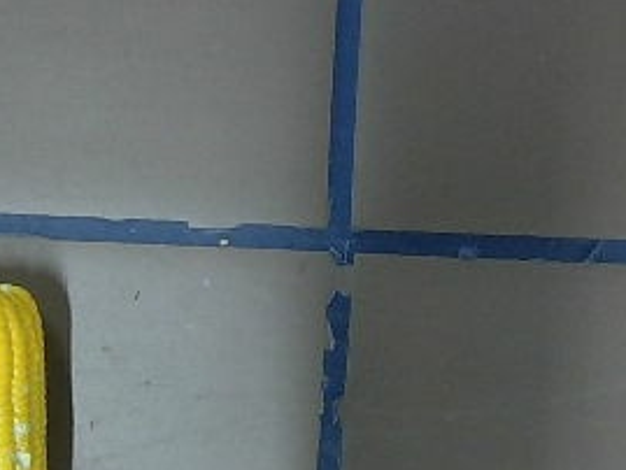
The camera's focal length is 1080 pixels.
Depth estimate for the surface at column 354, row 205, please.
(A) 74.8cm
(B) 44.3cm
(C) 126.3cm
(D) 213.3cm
(B)
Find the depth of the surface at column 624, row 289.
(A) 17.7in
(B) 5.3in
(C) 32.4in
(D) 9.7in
(A)
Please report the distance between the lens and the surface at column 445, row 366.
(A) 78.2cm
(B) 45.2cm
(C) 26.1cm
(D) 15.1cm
(B)
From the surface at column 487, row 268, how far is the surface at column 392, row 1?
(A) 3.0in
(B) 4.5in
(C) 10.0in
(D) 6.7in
(B)
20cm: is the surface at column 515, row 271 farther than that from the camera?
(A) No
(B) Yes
(B)
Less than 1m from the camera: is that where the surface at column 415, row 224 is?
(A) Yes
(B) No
(A)
